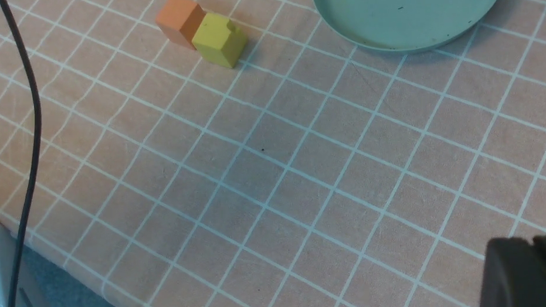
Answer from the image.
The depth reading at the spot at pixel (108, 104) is 56.2 centimetres.
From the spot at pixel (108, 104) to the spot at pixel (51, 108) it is 6.6 centimetres.
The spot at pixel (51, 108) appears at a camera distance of 58.1 centimetres.
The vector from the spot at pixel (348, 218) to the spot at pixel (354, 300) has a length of 6.7 centimetres.
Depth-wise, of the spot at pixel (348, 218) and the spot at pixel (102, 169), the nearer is the spot at pixel (348, 218).
